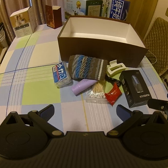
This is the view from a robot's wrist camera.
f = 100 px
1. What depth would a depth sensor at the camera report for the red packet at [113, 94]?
28.0 cm.
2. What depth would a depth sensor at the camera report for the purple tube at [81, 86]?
30.0 cm.
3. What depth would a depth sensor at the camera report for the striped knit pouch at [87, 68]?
31.3 cm.
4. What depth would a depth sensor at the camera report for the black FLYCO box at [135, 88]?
28.1 cm.
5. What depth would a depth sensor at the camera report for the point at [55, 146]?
4.7 cm.
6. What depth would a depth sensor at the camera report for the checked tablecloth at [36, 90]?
31.7 cm.
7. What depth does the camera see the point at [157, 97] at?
30.9 cm.
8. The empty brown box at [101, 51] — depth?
33.3 cm.
